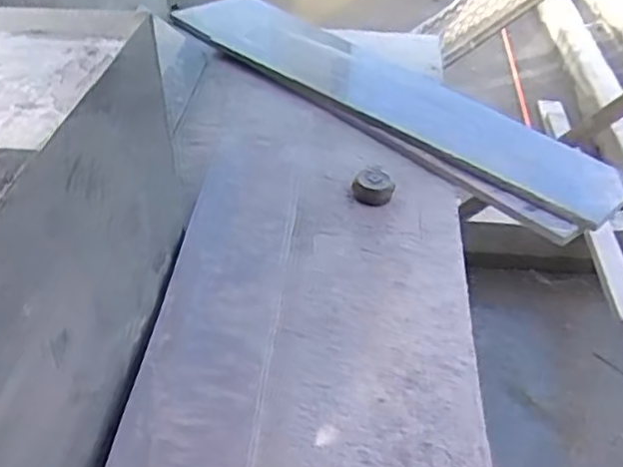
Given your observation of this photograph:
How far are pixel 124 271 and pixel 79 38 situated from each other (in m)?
0.296

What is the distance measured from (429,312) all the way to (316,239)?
0.794ft

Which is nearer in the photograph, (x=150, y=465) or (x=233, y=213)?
(x=150, y=465)

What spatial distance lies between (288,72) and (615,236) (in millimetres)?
1171

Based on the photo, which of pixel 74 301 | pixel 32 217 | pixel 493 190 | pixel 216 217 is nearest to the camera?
pixel 32 217

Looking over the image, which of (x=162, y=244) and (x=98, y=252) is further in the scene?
(x=162, y=244)

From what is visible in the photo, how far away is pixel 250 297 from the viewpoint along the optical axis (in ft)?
2.999

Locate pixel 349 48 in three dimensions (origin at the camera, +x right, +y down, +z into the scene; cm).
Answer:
(10.5, -50.5, 186.3)

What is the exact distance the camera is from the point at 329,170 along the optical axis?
53.21 inches

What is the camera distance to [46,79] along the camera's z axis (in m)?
0.751

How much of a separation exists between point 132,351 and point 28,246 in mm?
303

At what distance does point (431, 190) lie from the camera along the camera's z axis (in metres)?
1.318

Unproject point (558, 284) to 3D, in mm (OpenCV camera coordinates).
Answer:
(834, 173, 2300)

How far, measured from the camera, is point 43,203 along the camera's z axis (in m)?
0.593

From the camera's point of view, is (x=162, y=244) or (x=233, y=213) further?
(x=233, y=213)

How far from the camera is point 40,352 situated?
60.8 centimetres

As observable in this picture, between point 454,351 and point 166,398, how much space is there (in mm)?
408

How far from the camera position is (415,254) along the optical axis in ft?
3.757

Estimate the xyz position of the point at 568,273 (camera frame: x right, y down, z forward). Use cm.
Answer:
(86.7, 13.6, 229.9)

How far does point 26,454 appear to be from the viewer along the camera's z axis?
603 millimetres

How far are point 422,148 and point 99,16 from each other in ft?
2.457

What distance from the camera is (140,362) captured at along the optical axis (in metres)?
0.842

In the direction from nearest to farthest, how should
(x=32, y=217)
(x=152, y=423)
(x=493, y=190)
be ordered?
(x=32, y=217), (x=152, y=423), (x=493, y=190)
